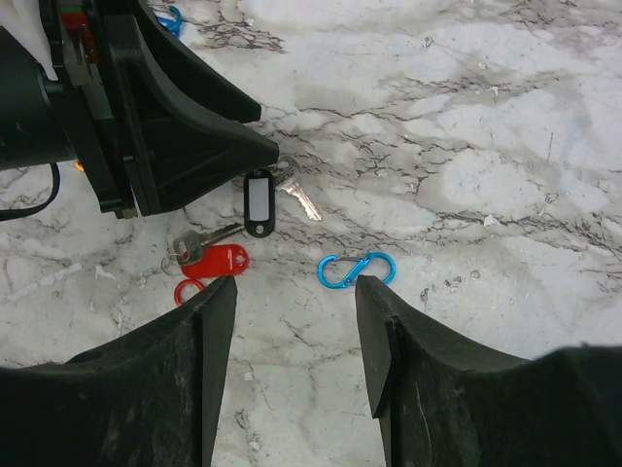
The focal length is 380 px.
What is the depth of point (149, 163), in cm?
17.7
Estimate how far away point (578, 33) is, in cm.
26.0
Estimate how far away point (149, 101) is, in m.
0.153
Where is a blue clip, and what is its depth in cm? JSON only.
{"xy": [362, 262], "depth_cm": 25.5}
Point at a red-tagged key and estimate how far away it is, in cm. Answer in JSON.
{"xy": [224, 260], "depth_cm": 26.6}
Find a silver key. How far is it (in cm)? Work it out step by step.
Position in the image: (189, 245)
Opposite edges: (175, 255), (239, 223)
Span in pixels = sqrt((239 - 175)**2 + (255 - 223)**2) = 72 px
True span ~ 5.1 cm
Depth = focal length * true span / span in pixels = 380 * 5.1 / 72 = 26.9 cm
